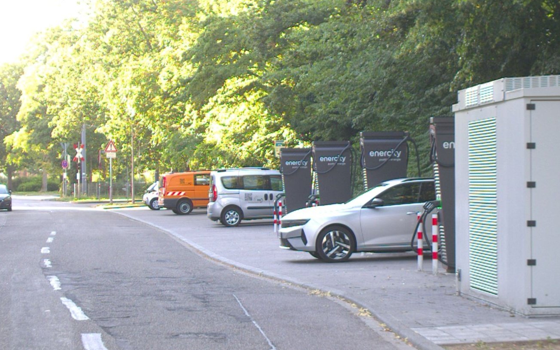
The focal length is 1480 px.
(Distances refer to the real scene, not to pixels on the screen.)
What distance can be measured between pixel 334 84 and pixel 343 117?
130 centimetres

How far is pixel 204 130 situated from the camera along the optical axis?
76.2 m

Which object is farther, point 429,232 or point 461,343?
point 429,232

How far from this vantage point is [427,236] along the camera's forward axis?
26252mm

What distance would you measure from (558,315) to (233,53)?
44923 millimetres

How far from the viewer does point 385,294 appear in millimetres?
18809

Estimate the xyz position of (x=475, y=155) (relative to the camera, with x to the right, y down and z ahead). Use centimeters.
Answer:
(236, -24, 1798)

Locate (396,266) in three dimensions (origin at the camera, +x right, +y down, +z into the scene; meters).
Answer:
(1.93, 1.50, 24.51)

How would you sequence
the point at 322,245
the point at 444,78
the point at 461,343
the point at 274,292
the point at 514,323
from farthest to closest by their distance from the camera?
1. the point at 444,78
2. the point at 322,245
3. the point at 274,292
4. the point at 514,323
5. the point at 461,343

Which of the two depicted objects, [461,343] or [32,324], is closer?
[461,343]

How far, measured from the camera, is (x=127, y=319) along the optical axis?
51.8ft

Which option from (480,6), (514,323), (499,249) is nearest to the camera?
(514,323)

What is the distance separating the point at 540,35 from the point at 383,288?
41.7 ft

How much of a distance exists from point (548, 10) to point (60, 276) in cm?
1308

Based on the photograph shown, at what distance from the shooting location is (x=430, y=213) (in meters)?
26.2

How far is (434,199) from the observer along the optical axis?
2639 cm

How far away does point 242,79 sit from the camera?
2531 inches

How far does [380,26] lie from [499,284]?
26.7 metres

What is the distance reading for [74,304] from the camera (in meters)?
17.4

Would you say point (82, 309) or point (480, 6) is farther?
point (480, 6)

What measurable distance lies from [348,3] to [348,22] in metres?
0.94

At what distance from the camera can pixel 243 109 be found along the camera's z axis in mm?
65192

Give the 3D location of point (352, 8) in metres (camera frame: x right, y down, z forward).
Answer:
(2.04, -4.67, 41.87)
